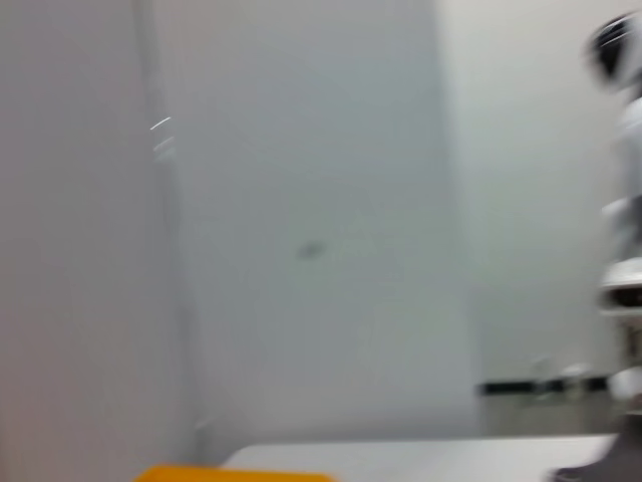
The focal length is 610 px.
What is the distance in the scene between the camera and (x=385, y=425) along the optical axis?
2.765ft

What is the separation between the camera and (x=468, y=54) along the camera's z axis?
7.414 feet

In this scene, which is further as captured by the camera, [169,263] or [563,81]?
[563,81]

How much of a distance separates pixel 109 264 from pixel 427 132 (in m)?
0.418

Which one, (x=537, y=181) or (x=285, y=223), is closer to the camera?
(x=285, y=223)

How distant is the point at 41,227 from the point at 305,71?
1.332ft

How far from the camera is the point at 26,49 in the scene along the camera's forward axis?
1.876 feet

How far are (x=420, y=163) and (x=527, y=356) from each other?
5.875 feet

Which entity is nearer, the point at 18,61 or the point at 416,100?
the point at 18,61

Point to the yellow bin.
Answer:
[230, 474]

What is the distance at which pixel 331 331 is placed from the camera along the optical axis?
849mm

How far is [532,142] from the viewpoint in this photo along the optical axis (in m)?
2.243

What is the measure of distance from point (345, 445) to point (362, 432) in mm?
54

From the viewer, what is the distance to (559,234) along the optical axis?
226.4 cm

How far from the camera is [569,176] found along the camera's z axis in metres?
2.228

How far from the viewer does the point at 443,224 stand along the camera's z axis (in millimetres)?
793

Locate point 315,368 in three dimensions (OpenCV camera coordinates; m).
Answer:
(0.002, 0.176, 0.860)

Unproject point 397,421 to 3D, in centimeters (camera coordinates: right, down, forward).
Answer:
(11.4, 24.4, 83.9)
